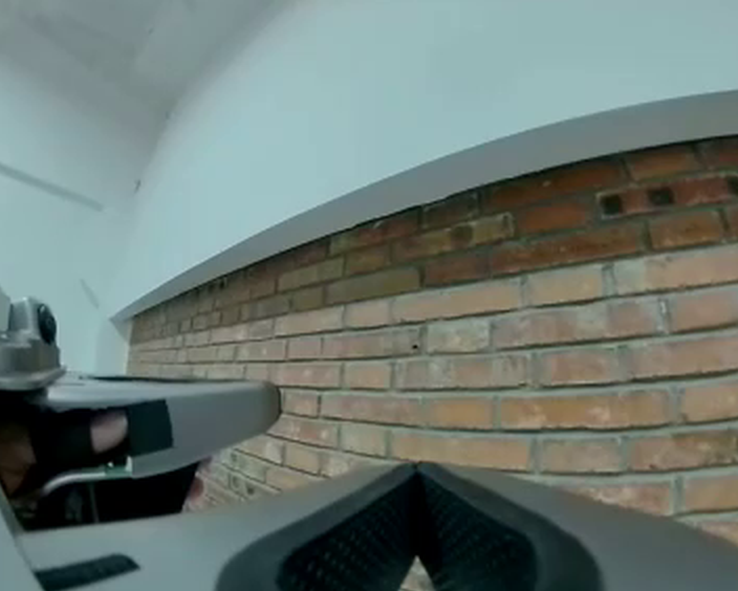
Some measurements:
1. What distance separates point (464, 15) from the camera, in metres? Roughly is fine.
I'd say 0.44 metres.
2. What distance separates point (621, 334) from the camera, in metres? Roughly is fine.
I'd say 0.33 metres.
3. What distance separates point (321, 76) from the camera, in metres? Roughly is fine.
I'd say 0.66 metres.
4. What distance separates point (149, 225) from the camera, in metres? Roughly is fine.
I'd say 1.31 metres.
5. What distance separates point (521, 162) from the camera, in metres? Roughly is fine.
I'd say 0.39 metres.
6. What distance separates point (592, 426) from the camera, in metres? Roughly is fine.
I'd say 0.32 metres.
